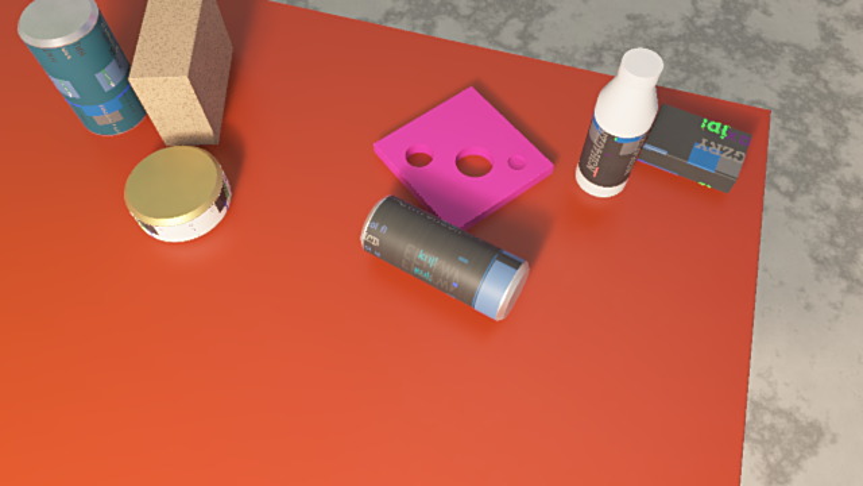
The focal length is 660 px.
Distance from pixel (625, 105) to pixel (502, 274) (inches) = 6.3
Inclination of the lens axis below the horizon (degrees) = 61
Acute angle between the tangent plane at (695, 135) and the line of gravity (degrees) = 90
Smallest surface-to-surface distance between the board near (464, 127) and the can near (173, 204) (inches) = 5.4
